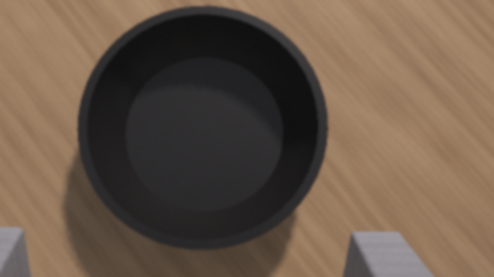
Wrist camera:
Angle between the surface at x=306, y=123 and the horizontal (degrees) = 63 degrees
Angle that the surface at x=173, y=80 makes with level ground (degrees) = 0 degrees
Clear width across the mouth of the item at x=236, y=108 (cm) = 7.9cm
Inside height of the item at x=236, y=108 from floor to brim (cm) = 1.8cm
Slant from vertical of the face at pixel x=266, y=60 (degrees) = 32 degrees
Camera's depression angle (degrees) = 79 degrees
